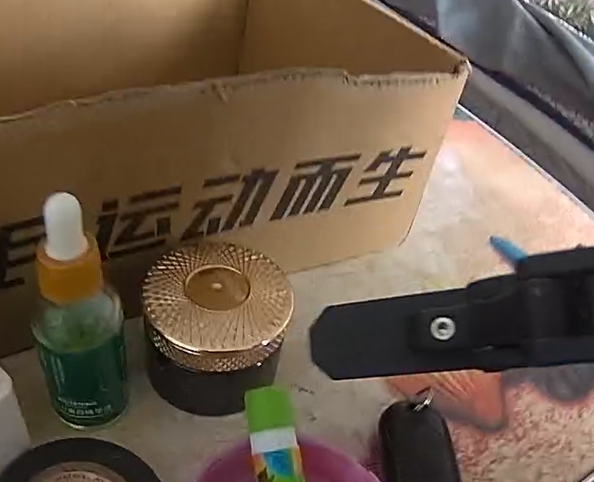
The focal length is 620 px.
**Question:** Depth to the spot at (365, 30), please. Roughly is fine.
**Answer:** It's roughly 32 centimeters from the lens.

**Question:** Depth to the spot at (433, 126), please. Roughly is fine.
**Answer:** It's roughly 28 centimeters from the lens.

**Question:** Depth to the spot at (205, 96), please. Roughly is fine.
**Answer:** It's roughly 21 centimeters from the lens.

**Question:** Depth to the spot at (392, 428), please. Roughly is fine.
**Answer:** It's roughly 23 centimeters from the lens.

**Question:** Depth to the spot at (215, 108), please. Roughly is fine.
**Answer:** It's roughly 22 centimeters from the lens.

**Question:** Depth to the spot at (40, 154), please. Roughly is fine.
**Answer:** It's roughly 19 centimeters from the lens.

